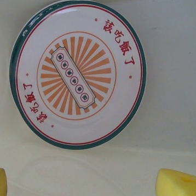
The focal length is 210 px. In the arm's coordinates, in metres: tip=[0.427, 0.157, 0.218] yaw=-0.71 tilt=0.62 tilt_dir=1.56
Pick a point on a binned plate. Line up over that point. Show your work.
Binned plate: pixel (79, 72)
Going straight down, the gripper lands at: (145, 128)
Offset right in the picture ~ -0.074 m
Offset up in the picture ~ 0.069 m
Picture right, in the arm's axes = (cos(yaw), sin(yaw)) = (cos(-0.71), sin(-0.71)) = (0.758, -0.652)
Picture up, in the arm's axes = (-sin(yaw), cos(yaw)) = (0.652, 0.758)
Move = offset right * picture right + offset up * picture up = -0.074 * (0.758, -0.652) + 0.069 * (0.652, 0.758) = (-0.011, 0.101) m
New position = tip + move = (0.427, 0.157) + (-0.011, 0.101) = (0.416, 0.258) m
Distance to move = sqrt((-0.011)**2 + 0.101**2) = 0.102 m
Lined up to begin with (within 0.02 m)? 0.102 >= 0.02, so no
